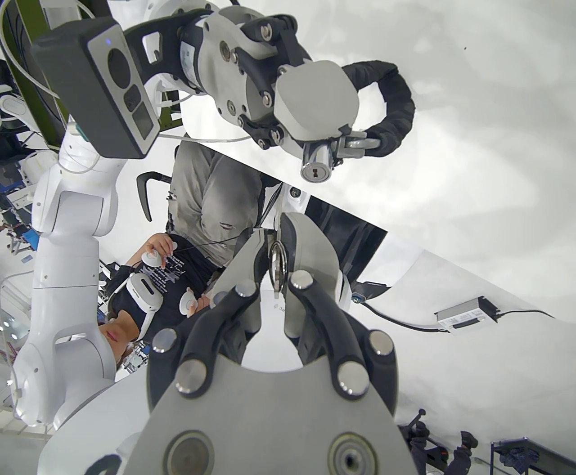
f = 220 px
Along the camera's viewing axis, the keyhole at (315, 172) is 5.0in out.
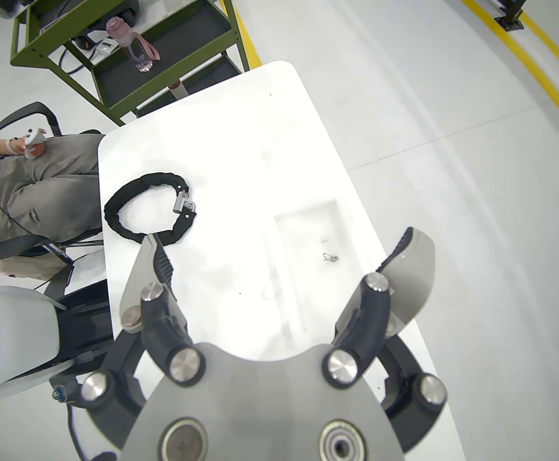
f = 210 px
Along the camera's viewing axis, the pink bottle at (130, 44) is 31.6in out.
